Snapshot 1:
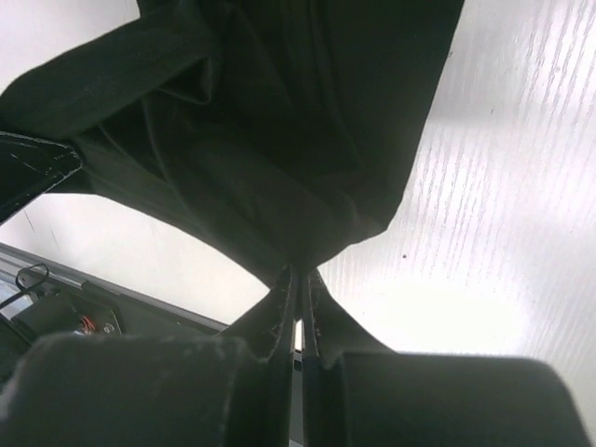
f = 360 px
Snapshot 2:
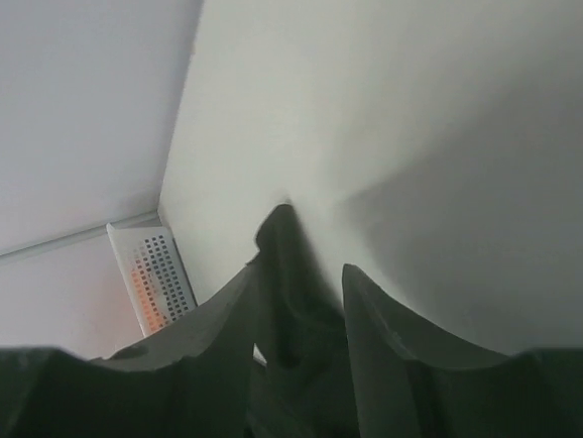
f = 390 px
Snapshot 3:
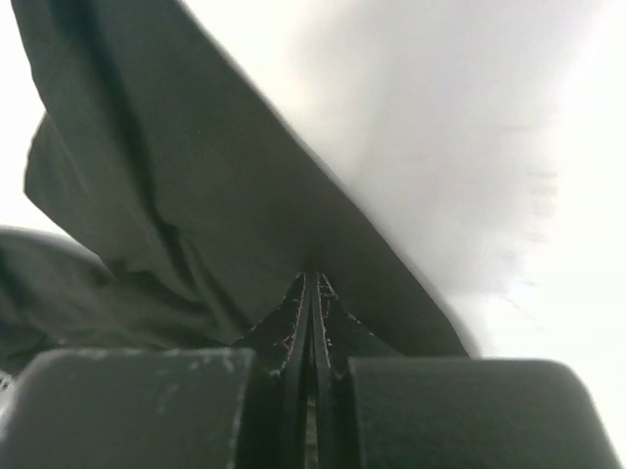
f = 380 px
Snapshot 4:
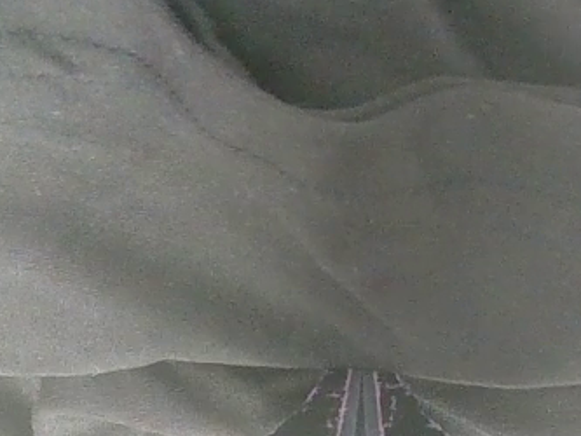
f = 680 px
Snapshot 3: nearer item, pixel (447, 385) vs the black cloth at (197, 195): pixel (447, 385)
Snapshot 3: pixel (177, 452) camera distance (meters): 0.028
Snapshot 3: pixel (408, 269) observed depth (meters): 0.122
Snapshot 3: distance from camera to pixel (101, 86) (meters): 0.137
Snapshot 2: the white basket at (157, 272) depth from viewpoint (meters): 0.746
